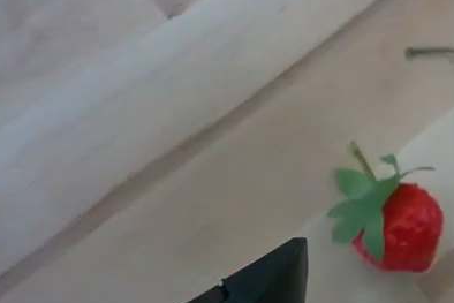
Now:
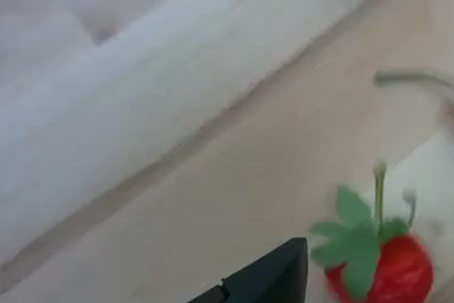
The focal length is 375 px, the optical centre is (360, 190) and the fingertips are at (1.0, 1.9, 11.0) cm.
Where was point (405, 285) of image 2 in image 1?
[415, 229]
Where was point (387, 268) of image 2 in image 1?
[396, 220]
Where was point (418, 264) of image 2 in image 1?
[424, 207]
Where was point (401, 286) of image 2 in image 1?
[412, 231]
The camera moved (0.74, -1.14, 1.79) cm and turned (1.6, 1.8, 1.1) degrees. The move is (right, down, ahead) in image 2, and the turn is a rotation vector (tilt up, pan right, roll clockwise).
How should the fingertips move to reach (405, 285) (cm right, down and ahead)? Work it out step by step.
In image 1: (415, 229)
Lens distortion: small
With the camera's turn undone = (415, 229) rotated by (-1.6, -1.8, -1.1) degrees = (404, 238)
Parallax in y = 238 - 285 = -47 px
Pixels from centre = 238 - 190 = 48 px
Depth = (focal length * move down - pixels from centre * move ahead) / parallax = (375 * (-1.14) - 48 * 1.79) / (-47) = (-427.5 - 85.92) / (-47) = -513.42 / (-47) = 10.9 cm
Right of the camera = (x - centre x) * depth / focal length = (405 - 360) * 10.9 / 375 = 1.3 cm
Down from the camera = (y - centre y) * depth / focal length = (285 - 190) * 10.9 / 375 = 2.8 cm
From the fingertips = (right, down, depth) - fingertips = (1.3, 2.8, 10.9) - (1.0, 1.9, 11.0) = (0.3, 0.9, -0.1) cm
Between the fingers? yes
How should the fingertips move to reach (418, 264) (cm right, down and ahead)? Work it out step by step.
In image 1: (424, 207)
Lens distortion: small
With the camera's turn undone = (424, 207) rotated by (-1.6, -1.8, -1.1) degrees = (412, 216)
Parallax in y = 216 - 264 = -48 px
Pixels from centre = 216 - 190 = 26 px
Depth = (focal length * move down - pixels from centre * move ahead) / parallax = (375 * (-1.14) - 26 * 1.79) / (-48) = (-427.5 - 46.54) / (-48) = -474.04 / (-48) = 9.9 cm
Right of the camera = (x - centre x) * depth / focal length = (418 - 360) * 9.9 / 375 = 1.5 cm
Down from the camera = (y - centre y) * depth / focal length = (264 - 190) * 9.9 / 375 = 2.0 cm
From the fingertips = (right, down, depth) - fingertips = (1.5, 2.0, 9.9) - (1.0, 1.9, 11.0) = (0.5, 0.1, -1.1) cm
Between the fingers? yes
